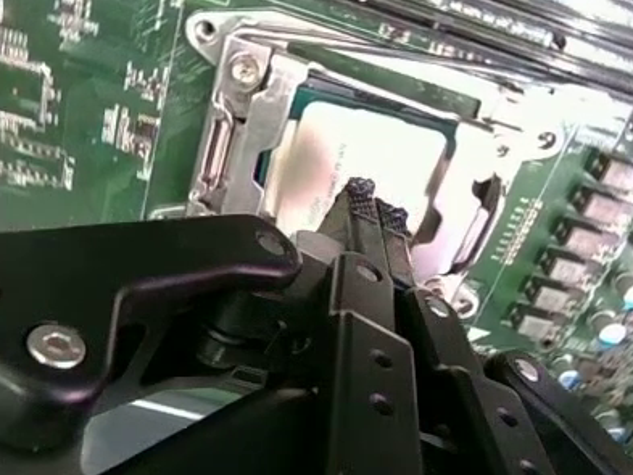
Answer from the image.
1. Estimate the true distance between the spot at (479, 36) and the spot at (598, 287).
3.4 inches
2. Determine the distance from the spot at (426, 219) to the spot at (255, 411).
4.1 inches
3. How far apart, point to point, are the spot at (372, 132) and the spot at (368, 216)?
1.1 inches
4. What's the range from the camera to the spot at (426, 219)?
6.8 inches
